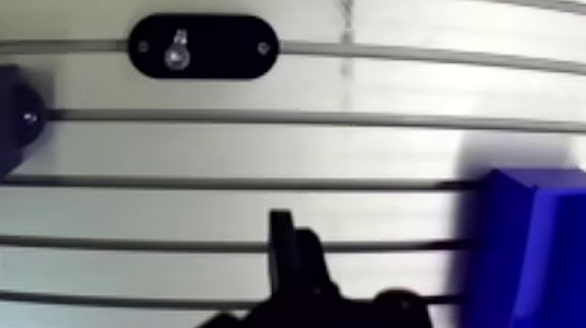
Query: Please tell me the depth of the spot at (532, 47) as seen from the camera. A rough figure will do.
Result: ~43 centimeters.
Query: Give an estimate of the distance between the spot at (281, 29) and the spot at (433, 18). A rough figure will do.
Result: ~11 centimeters.
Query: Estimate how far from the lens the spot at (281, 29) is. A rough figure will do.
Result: ~40 centimeters.
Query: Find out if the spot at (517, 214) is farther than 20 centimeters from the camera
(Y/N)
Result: Y.
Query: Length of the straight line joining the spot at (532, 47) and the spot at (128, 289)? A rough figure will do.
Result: ~37 centimeters.
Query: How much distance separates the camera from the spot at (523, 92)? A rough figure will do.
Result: ~44 centimeters.
